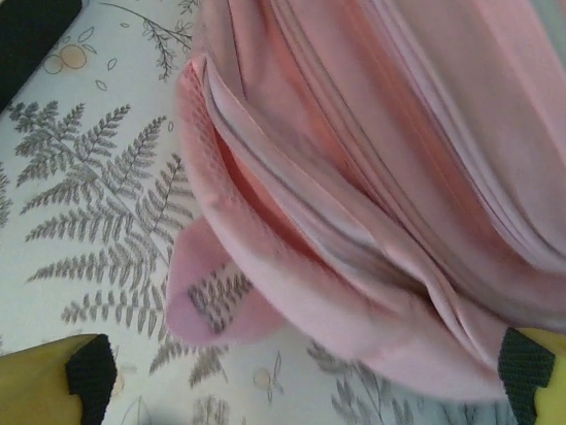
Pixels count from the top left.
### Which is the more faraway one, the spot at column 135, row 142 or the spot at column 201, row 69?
the spot at column 135, row 142

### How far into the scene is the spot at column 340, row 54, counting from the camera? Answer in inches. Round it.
approx. 6 in

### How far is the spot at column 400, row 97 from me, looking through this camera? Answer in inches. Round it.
approx. 6 in

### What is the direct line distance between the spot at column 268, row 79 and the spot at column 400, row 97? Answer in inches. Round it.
approx. 2 in

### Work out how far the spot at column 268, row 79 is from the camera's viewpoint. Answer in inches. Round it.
approx. 6 in

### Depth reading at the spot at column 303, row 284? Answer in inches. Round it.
approx. 6 in

